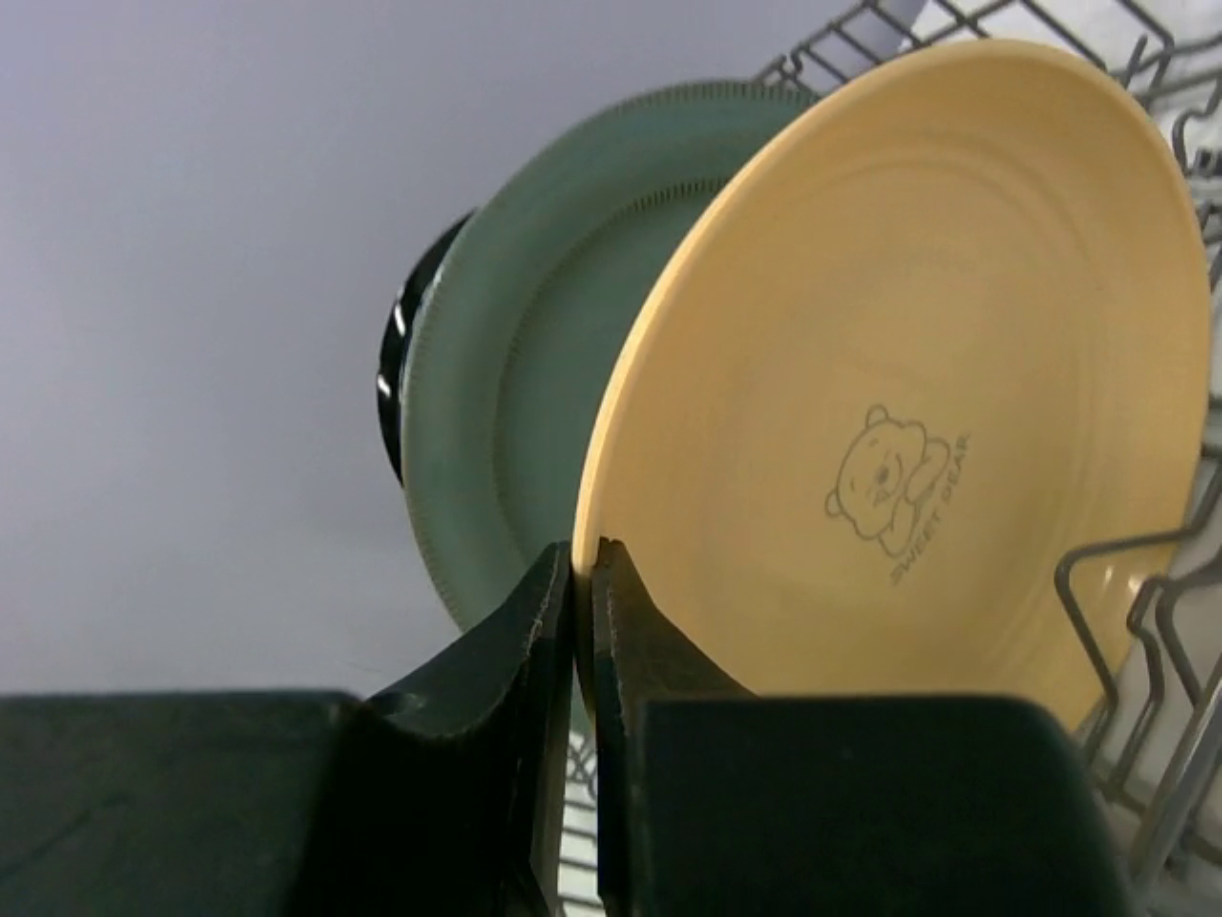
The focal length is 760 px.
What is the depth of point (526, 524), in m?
0.236
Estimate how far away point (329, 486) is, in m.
0.575
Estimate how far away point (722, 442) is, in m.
0.163
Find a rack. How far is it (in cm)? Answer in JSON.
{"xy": [1173, 75], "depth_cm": 28.7}
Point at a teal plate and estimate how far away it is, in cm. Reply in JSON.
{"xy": [541, 287], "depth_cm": 22.4}
